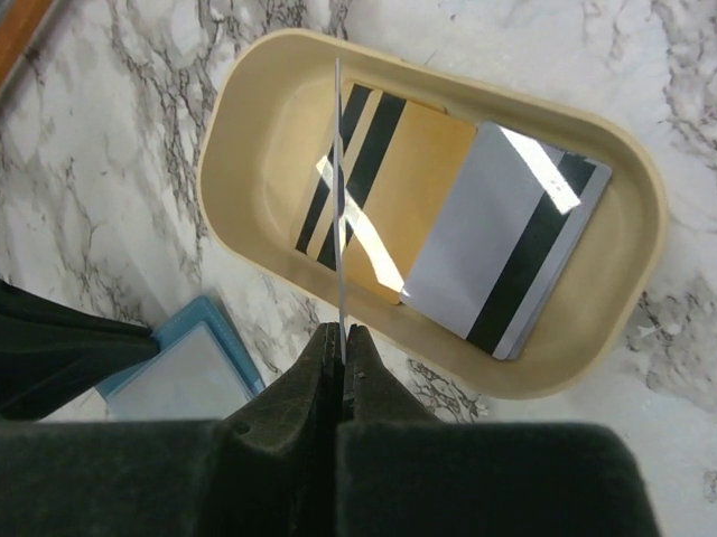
- How far does the spot at pixel [587, 46] lie from the point of view of this shot in centimeters? Answer in JSON.
- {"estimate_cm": 19.1}
- Distance of the spot at pixel [645, 143] from the lens in centimeters? Answer in JSON.
- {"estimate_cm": 18.4}
- is the spot at pixel [33, 129] further away than 30 centimeters from cam
Answer in JSON.
- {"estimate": true}
- How far into the scene is the spot at pixel [130, 351], counting from the camera in centimeters? Answer in JSON.
- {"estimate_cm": 27.3}
